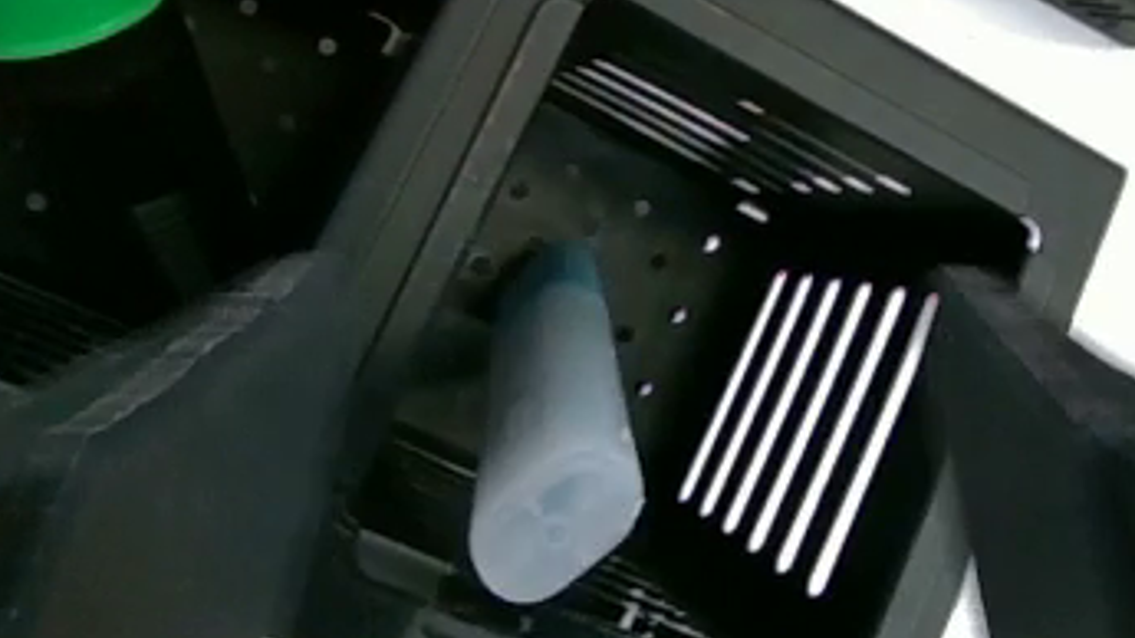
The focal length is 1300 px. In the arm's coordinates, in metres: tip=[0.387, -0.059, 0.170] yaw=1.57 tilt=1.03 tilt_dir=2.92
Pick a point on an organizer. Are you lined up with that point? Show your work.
Organizer: at (781, 73)
Spot straight below the gripper: (443, 289)
Error right in the image ≈ 0.027 m
Error up in the image ≈ 0.029 m
Image right, in the arm's axes = (cos(yaw), sin(yaw)) = (cos(1.57), sin(1.57)) = (0.001, 1.000)
Image up, in the arm's axes = (-sin(yaw), cos(yaw)) = (-1.000, 0.001)
Move = error right × image right + error up × image up = 0.027 × (0.001, 1.000) + 0.029 × (-1.000, 0.001) = (-0.029, 0.027) m
Goal = tip + move = (0.387, -0.059) + (-0.029, 0.027) = (0.358, -0.032) m
Distance to move = √((-0.029)² + 0.027²) = 0.040 m
Lined up (within 0.02 m)? 0.040 ≥ 0.02, so no
